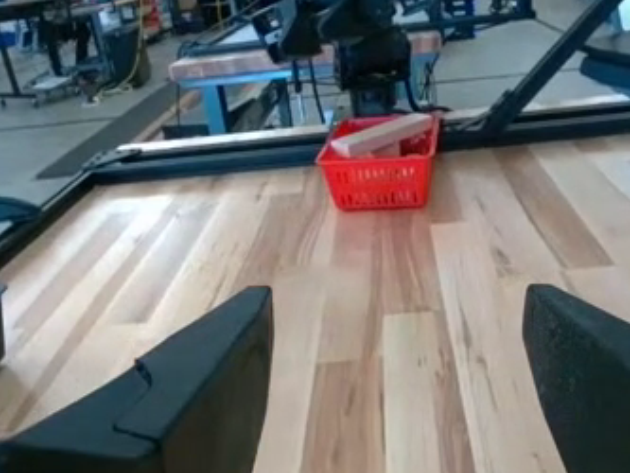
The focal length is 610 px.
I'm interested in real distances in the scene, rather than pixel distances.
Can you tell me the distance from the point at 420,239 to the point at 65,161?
10.039 feet

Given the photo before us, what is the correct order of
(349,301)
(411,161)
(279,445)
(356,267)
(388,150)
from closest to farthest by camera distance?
(279,445) → (349,301) → (356,267) → (411,161) → (388,150)

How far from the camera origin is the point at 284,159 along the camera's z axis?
778mm

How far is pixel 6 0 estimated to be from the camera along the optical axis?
3.85m

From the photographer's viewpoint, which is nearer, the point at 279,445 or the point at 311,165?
the point at 279,445

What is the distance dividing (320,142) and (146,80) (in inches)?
153.38

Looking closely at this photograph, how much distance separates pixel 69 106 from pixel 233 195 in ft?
13.31

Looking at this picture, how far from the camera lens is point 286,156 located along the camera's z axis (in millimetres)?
776

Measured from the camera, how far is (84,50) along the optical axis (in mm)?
4241

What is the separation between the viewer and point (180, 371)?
0.243 ft

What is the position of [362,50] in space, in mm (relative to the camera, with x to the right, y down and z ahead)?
(53, -207, 671)

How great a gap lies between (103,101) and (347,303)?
424.7 centimetres

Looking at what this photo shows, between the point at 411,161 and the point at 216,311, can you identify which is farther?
the point at 411,161

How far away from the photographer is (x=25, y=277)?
0.59m

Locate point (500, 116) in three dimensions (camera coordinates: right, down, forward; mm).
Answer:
(230, -149, 739)

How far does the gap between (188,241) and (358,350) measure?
10.36 inches

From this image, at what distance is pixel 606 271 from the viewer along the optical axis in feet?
1.47

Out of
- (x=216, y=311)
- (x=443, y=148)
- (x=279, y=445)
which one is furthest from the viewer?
(x=443, y=148)

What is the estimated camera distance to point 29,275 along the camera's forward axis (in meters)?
0.59

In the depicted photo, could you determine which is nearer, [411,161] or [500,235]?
[500,235]

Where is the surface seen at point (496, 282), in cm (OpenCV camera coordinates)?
(13.7, 3.5, 45.6)

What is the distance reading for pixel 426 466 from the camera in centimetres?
31.2

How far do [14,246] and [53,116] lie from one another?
3.83 metres
